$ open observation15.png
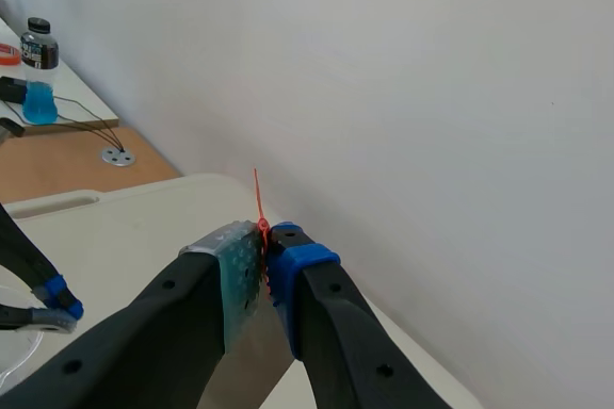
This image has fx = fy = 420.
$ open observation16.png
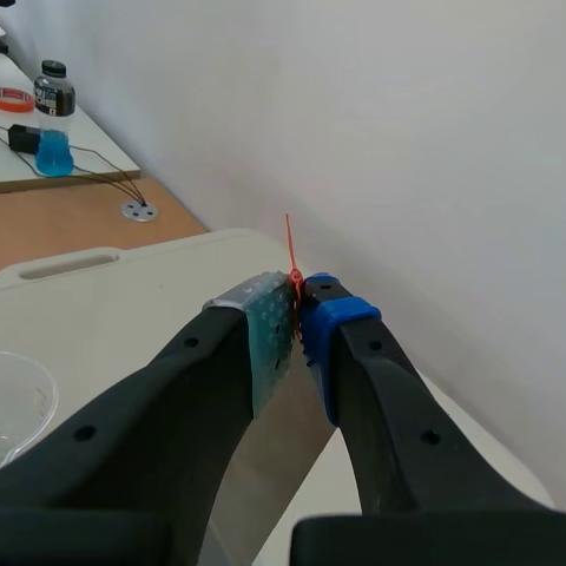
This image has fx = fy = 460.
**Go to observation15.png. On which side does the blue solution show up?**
left

